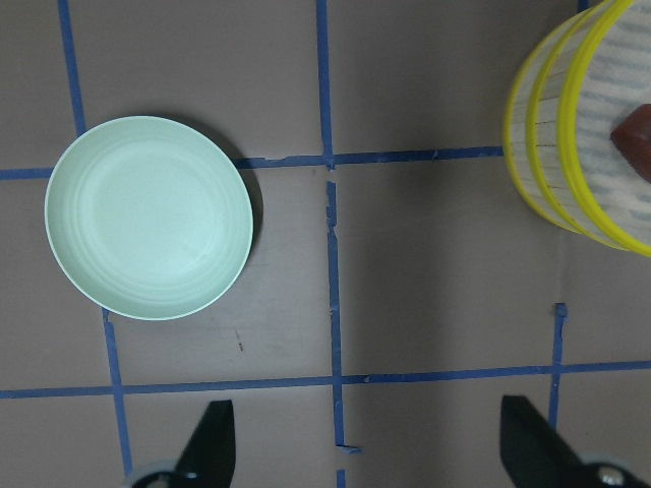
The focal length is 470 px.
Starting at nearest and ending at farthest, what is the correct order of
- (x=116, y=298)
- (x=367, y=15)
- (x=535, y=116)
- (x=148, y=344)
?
1. (x=535, y=116)
2. (x=367, y=15)
3. (x=116, y=298)
4. (x=148, y=344)

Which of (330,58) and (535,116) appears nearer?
(535,116)

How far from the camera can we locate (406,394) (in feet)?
1.723

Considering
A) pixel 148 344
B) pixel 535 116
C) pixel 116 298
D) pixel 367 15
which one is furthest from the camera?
pixel 148 344

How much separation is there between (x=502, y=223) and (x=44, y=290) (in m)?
0.485

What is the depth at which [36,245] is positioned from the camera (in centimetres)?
48.8

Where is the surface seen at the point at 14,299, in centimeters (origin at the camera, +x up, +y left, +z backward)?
(-5.7, 33.2, -49.9)

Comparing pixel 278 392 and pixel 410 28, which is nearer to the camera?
pixel 410 28

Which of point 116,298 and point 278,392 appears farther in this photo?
point 278,392

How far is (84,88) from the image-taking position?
0.457 meters

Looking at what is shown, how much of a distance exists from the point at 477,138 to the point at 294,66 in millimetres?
193

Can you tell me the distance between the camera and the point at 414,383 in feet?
1.714

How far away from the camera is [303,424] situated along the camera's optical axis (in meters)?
0.532

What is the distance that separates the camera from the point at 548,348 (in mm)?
515

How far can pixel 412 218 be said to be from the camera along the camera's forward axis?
1.593 ft

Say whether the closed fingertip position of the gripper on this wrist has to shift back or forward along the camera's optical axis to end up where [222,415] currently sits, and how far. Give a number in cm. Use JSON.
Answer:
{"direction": "back", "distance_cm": 2.4}

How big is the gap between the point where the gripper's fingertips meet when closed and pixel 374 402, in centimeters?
38.7

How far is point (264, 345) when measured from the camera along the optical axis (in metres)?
0.513

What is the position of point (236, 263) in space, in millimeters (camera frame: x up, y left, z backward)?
(-18, 92, -471)

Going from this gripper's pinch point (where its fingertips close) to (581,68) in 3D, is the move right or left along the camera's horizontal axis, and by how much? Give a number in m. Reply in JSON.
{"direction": "right", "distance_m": 0.169}

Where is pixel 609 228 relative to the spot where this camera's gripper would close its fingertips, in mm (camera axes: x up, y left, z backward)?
(71, -203, -200)

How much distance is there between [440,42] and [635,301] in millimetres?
342

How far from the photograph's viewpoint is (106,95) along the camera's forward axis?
0.459m

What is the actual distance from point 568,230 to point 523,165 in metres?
0.101

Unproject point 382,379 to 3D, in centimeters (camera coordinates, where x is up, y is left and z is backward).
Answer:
(-14.8, -6.0, -52.1)

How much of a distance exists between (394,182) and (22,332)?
1.401ft

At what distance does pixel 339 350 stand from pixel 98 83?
14.31 inches
